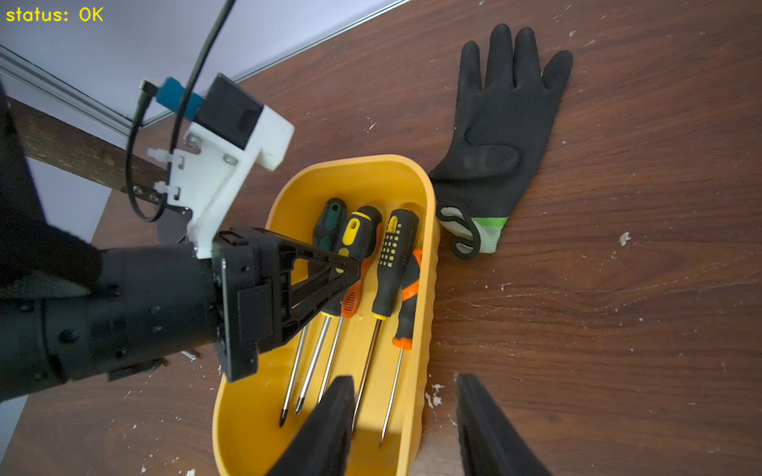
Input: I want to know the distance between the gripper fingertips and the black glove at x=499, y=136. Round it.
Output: 23cm.
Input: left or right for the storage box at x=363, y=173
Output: Left.
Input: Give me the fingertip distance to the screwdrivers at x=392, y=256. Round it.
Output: 15cm.
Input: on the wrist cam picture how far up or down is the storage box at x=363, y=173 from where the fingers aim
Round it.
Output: 3cm up.
